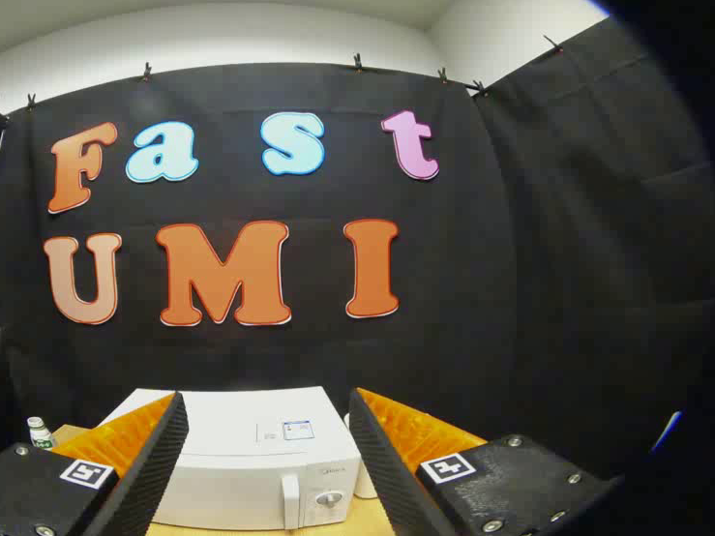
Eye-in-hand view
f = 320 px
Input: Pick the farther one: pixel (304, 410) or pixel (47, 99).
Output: pixel (47, 99)
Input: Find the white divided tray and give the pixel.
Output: White divided tray not visible
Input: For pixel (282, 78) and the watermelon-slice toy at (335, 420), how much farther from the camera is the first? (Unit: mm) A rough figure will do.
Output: Not found
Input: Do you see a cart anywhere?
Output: No
